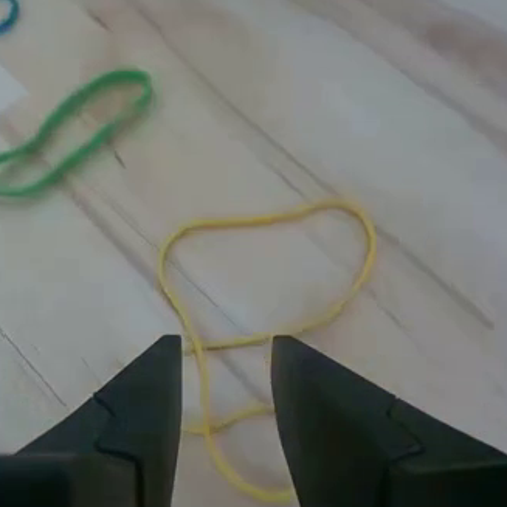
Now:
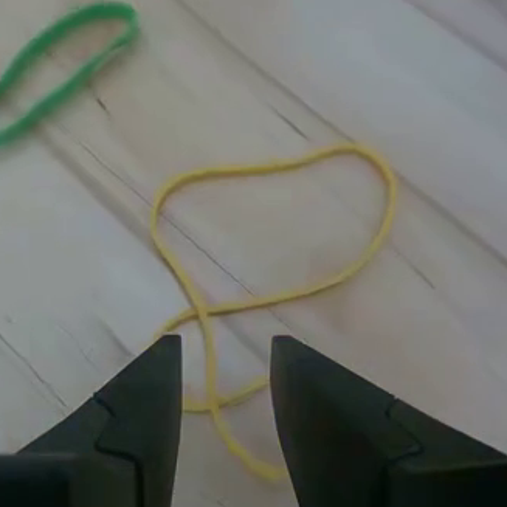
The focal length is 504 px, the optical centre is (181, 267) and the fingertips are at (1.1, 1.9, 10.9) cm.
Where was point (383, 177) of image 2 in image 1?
[365, 229]
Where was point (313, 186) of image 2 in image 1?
[302, 238]
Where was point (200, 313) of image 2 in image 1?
[197, 348]
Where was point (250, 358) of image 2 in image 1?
[239, 387]
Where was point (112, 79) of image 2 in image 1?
[129, 138]
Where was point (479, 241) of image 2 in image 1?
[448, 288]
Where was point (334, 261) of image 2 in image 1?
[318, 302]
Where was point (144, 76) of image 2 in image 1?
[158, 135]
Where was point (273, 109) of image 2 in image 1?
[271, 166]
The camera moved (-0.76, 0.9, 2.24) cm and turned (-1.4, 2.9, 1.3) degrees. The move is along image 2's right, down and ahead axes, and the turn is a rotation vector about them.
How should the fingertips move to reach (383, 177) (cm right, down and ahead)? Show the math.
Same point in image 1: (365, 229)
Lens distortion: small
Without the rotation = (365, 229) rotated by (1.4, -2.9, -1.3) degrees = (336, 214)
Disparity in x = 336 − 383 = -47 px
Pixels from centre = 336 − 181 = 155 px
Depth = (focal length × move right − pixels from centre × move ahead) ÷ disparity = (504 × (-0.76) − 155 × 2.24) ÷ (-47) = (-383.04 − 347.2) ÷ (-47) = -730.24 ÷ (-47) = 15.5 cm
Right of the camera = (x − centre x) × depth ÷ focal length = (383 − 181) × 15.5 ÷ 504 = 6.2 cm
Down from the camera = (y − centre y) × depth ÷ focal length = (177 − 267) × 15.5 ÷ 504 = -2.8 cm
From the fingertips = (right, down, depth) − fingertips = (6.2, -2.8, 15.5) − (1.1, 1.9, 10.9) = (5.1, -4.7, 4.6) cm
Would closing now pinch that exact spot? no
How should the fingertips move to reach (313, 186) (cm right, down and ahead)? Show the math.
Same point in image 1: (302, 238)
Lens distortion: small
Without the rotation = (302, 238) rotated by (1.4, -2.9, -1.3) degrees = (275, 224)
Disparity in x = 275 − 313 = -38 px
Pixels from centre = 275 − 181 = 94 px
Depth = (focal length × move right − pixels from centre × move ahead) ÷ disparity = (504 × (-0.76) − 94 × 2.24) ÷ (-38) = (-383.04 − 210.56) ÷ (-38) = -593.6 ÷ (-38) = 15.6 cm
Right of the camera = (x − centre x) × depth ÷ focal length = (313 − 181) × 15.6 ÷ 504 = 4.1 cm
Down from the camera = (y − centre y) × depth ÷ focal length = (186 − 267) × 15.6 ÷ 504 = -2.5 cm
From the fingertips = (right, down, depth) − fingertips = (4.1, -2.5, 15.6) − (1.1, 1.9, 10.9) = (3.0, -4.4, 4.7) cm
Would closing now pinch that exact spot? no
